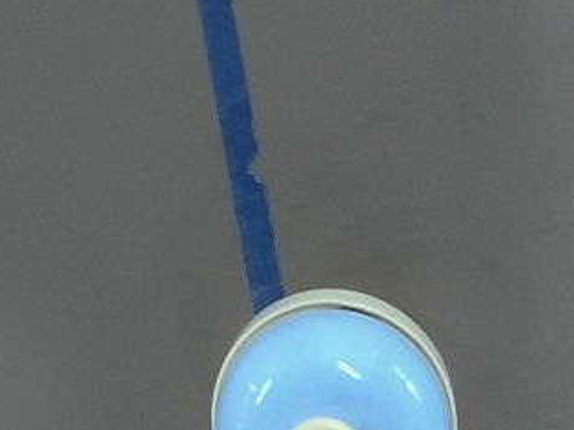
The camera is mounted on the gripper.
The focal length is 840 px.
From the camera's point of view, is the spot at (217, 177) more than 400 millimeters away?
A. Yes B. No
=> B. No
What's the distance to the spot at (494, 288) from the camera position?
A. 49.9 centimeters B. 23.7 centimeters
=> B. 23.7 centimeters
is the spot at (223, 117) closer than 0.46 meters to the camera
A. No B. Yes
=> B. Yes
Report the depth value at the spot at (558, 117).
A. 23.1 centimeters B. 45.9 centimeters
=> A. 23.1 centimeters
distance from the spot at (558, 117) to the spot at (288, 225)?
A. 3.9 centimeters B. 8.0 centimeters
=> B. 8.0 centimeters
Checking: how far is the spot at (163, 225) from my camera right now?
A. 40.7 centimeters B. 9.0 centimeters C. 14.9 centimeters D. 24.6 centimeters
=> D. 24.6 centimeters
